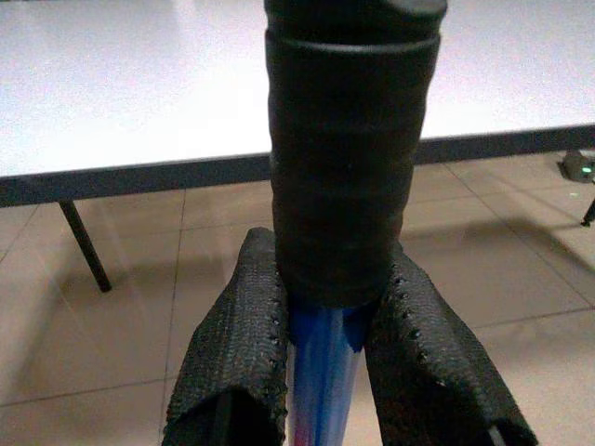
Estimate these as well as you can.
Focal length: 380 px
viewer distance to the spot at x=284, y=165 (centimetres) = 5.8
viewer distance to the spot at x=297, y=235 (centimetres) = 6.3
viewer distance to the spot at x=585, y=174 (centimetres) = 121.9
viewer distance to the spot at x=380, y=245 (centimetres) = 6.3
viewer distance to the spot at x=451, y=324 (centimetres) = 6.4
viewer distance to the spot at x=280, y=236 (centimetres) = 6.6
